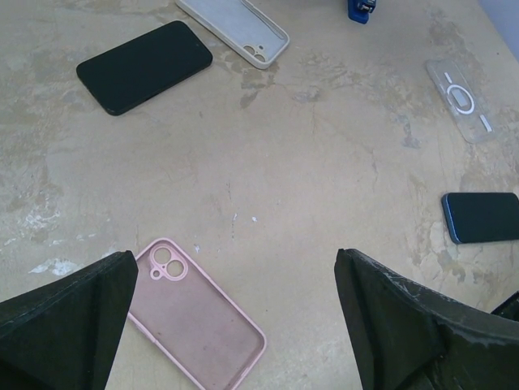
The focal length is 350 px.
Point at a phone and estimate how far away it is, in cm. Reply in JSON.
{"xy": [143, 67], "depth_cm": 39.5}
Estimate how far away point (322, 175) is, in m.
0.432
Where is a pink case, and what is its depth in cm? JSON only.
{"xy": [184, 313], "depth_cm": 33.3}
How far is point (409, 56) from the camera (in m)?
0.557
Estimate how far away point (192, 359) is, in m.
0.323
